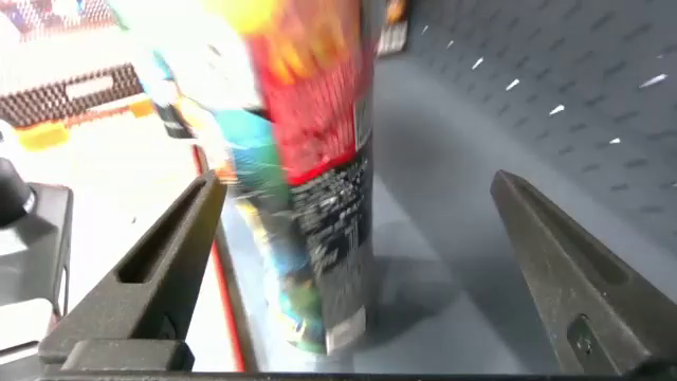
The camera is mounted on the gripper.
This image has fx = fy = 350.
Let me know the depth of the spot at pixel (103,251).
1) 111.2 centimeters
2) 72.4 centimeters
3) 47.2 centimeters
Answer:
3)
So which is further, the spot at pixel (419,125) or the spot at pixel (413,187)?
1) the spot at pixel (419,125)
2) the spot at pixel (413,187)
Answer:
1)
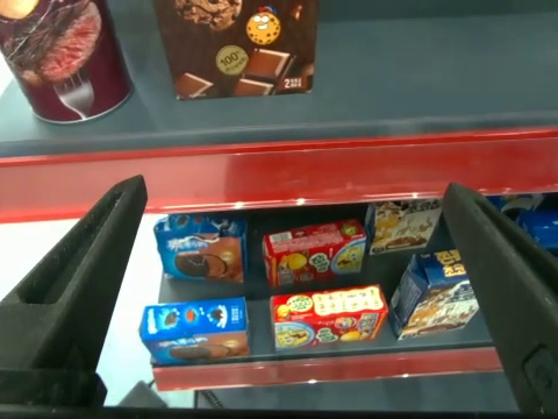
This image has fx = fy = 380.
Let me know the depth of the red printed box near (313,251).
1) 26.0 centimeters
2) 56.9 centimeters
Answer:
2)
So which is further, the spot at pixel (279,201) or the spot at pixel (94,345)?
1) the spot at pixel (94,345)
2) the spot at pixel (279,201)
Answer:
2)
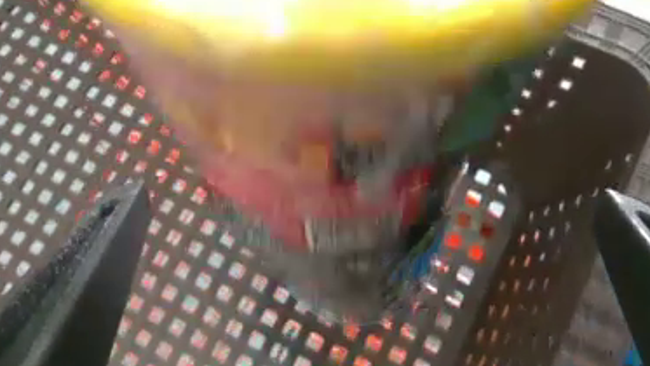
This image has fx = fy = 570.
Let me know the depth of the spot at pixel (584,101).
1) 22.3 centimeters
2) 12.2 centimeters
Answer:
1)
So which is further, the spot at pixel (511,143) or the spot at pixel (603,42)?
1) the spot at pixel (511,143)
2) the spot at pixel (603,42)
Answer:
1)
